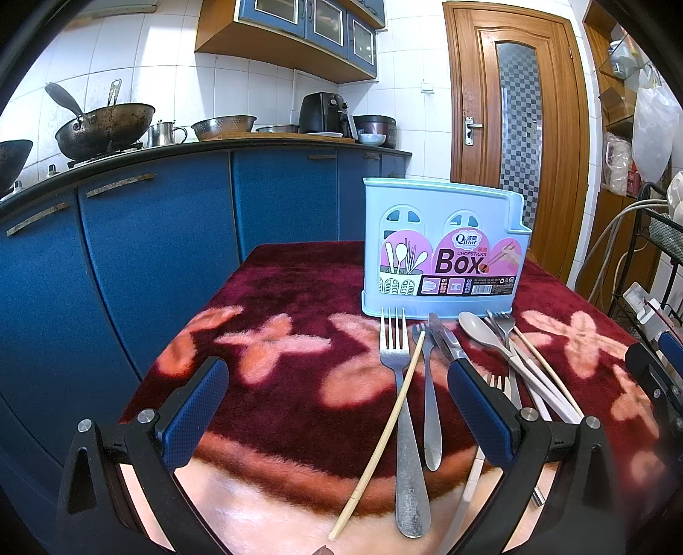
What depth would a depth sensor at the camera report for point <255, 317>?
Answer: 266 millimetres
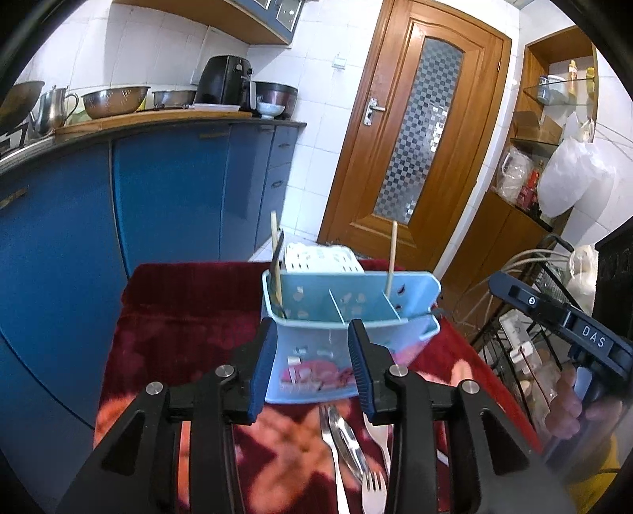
What depth would a depth sensor at the camera report for point <217, 208>?
Answer: 840 millimetres
